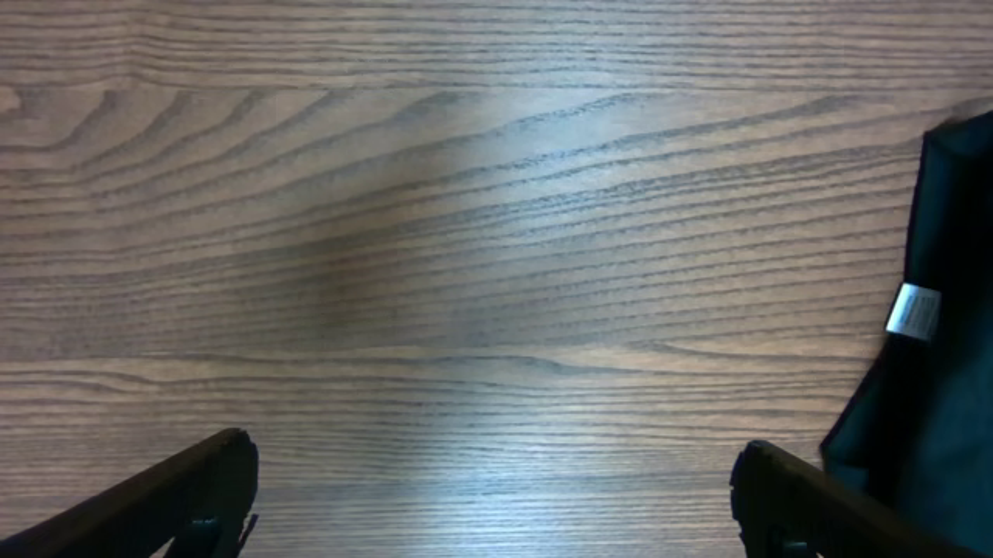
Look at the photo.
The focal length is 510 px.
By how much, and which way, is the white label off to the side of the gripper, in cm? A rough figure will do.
Estimate: 21 cm right.
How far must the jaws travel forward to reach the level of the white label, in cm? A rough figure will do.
About 15 cm.
